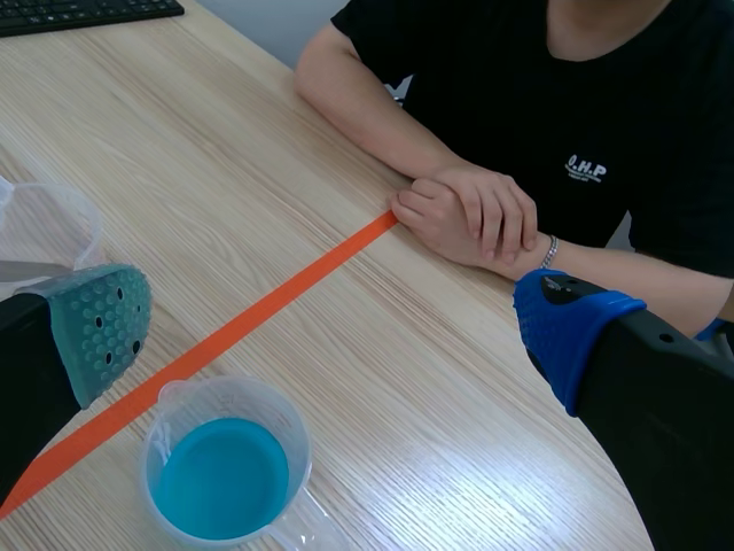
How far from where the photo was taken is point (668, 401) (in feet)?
0.231

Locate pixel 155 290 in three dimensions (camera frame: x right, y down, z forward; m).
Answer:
(-0.194, 0.016, 0.397)

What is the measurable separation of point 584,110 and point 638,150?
8.1 centimetres

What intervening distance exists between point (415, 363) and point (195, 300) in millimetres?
210

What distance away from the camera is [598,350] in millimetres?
88

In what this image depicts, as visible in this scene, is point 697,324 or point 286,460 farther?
point 697,324

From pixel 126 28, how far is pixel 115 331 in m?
0.720

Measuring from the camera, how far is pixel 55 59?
0.554 metres

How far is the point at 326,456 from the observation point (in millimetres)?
350

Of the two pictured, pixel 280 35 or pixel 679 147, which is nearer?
pixel 679 147

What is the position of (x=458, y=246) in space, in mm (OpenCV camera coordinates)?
(94, -30, 503)

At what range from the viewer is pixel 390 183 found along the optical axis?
58.1 cm

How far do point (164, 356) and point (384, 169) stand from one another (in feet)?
1.187

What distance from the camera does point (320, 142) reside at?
0.594m

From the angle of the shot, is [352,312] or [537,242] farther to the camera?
[537,242]

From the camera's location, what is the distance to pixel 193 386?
0.912ft

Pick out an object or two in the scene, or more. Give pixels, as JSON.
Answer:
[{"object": "keyboard", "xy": [70, 13]}, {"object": "blue beaker", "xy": [228, 397]}]

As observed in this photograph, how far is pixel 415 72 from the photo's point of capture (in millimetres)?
628
